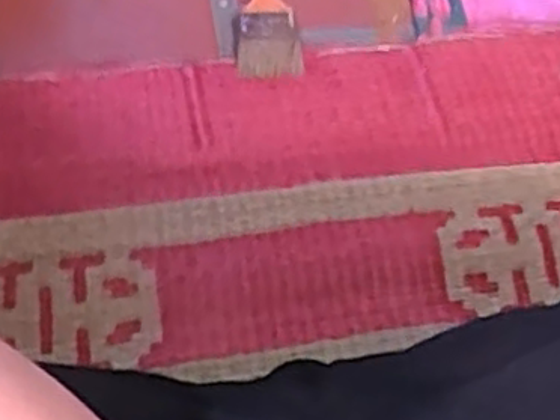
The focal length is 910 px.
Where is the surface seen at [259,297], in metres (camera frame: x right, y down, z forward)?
(-0.014, 0.056, 0.607)

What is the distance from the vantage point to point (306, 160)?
64.7cm

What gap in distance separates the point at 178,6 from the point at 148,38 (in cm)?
4.4

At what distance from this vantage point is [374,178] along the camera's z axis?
25.60 inches

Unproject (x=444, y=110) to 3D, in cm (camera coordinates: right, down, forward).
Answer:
(12.3, -7.5, 68.7)

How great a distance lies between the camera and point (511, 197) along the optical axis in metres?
0.64

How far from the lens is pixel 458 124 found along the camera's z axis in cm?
66.7

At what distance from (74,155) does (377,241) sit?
0.22 meters

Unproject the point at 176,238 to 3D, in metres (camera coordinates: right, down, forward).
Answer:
(-0.070, 0.018, 0.617)

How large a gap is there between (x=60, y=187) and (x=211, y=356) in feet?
0.51

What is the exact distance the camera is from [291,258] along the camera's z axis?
0.62 meters

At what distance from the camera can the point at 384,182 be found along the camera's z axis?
0.65 meters

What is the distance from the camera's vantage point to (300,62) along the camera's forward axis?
686 millimetres

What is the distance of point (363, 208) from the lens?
642 millimetres

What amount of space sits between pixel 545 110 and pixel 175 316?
313mm

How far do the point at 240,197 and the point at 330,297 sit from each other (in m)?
0.09

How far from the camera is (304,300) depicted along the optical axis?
61.3 centimetres
